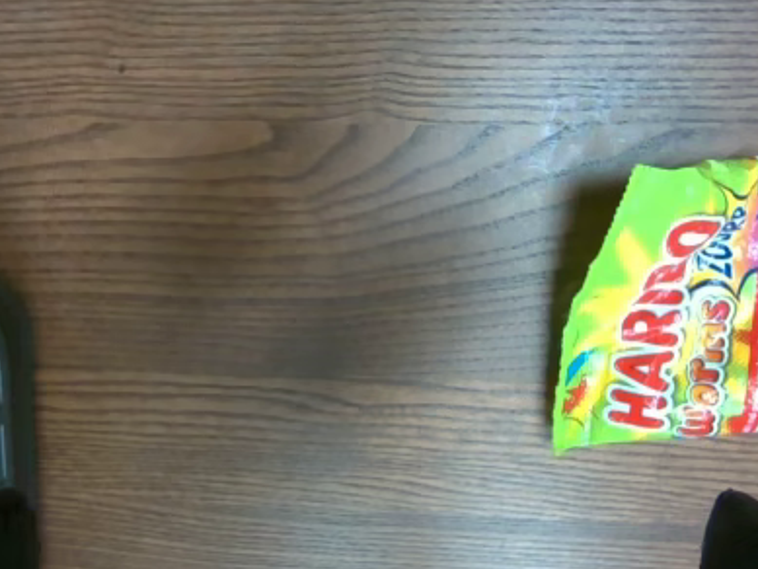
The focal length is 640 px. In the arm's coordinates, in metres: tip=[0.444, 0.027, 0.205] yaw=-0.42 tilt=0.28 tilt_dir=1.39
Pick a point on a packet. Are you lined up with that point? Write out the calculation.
Packet: at (751, 306)
Spot straight below the gripper: (389, 293)
Offset right in the image ≈ 0.154 m
Offset up in the image ≈ 0.002 m
Image right, in the arm's axes = (cos(yaw), sin(yaw)) = (cos(-0.42), sin(-0.42)) = (0.913, -0.408)
Image up, in the arm's axes = (-sin(yaw), cos(yaw)) = (0.408, 0.913)
Move = offset right × image right + offset up × image up = 0.154 × (0.913, -0.408) + 0.002 × (0.408, 0.913) = (0.141, -0.061) m
New position = tip + move = (0.444, 0.027) + (0.141, -0.061) = (0.585, -0.034) m
Distance to move = √(0.141² + (-0.061)²) = 0.154 m
Lined up (within 0.02 m)? 0.154 ≥ 0.02, so no
